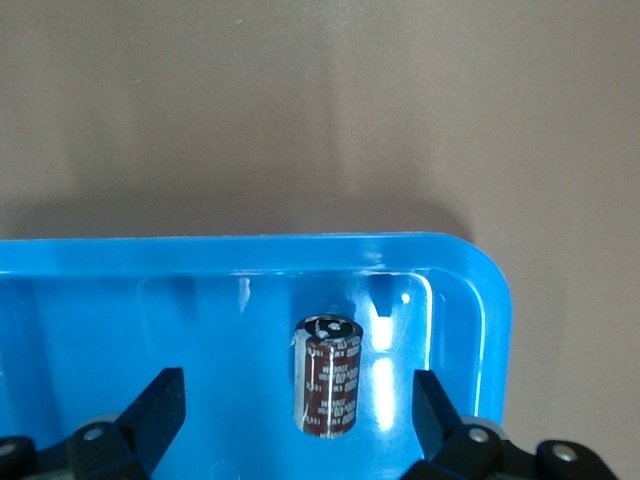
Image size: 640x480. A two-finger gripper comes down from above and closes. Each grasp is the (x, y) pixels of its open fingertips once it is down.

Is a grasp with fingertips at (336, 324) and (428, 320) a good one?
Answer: No

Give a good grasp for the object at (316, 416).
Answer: [[272, 363], [379, 366]]

